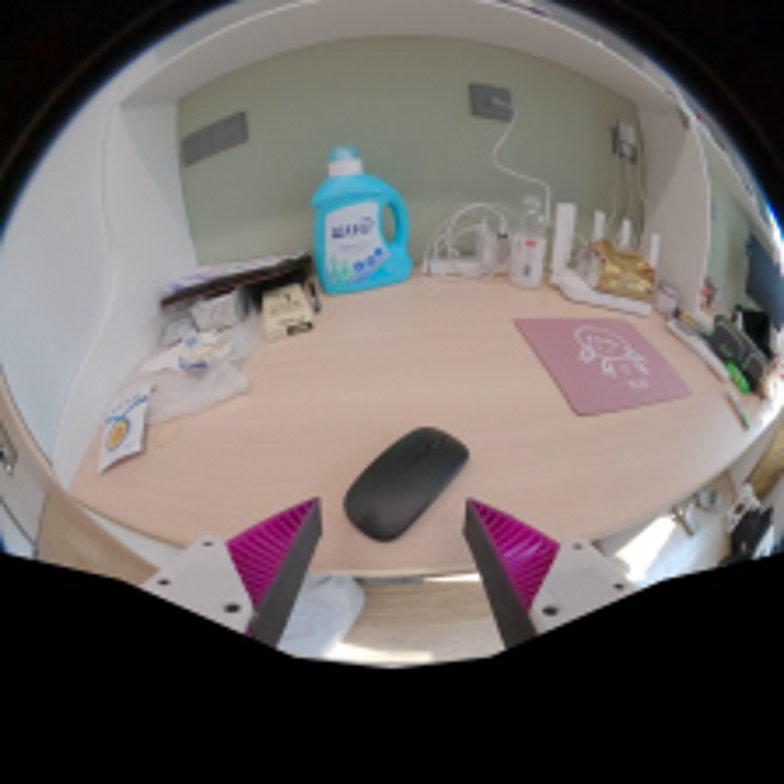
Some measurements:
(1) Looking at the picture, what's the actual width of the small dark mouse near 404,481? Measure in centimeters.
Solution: 5.3
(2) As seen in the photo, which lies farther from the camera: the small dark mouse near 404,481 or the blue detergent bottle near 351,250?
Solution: blue detergent bottle
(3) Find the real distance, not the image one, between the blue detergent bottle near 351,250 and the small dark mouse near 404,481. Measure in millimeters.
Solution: 419
